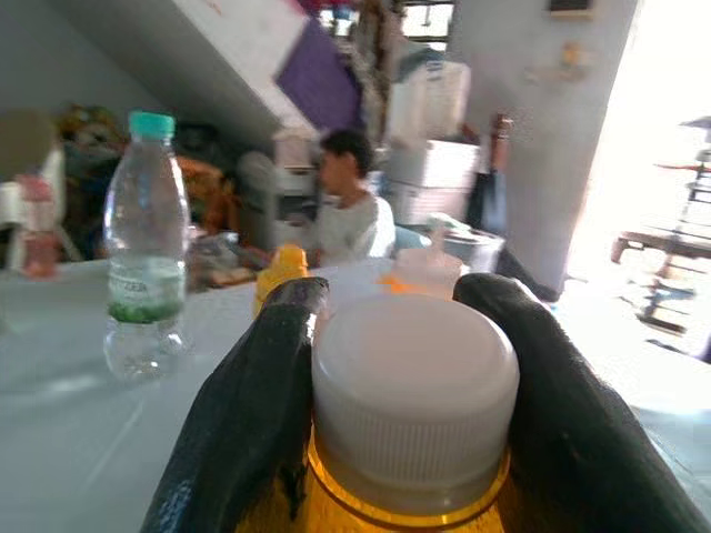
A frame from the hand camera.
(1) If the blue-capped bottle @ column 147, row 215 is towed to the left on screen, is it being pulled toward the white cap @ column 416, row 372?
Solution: No
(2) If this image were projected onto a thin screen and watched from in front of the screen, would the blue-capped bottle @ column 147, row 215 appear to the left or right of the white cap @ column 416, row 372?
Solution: Left
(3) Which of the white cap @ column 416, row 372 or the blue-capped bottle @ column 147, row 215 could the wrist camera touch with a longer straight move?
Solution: The blue-capped bottle
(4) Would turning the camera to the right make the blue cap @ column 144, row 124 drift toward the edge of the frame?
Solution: Yes
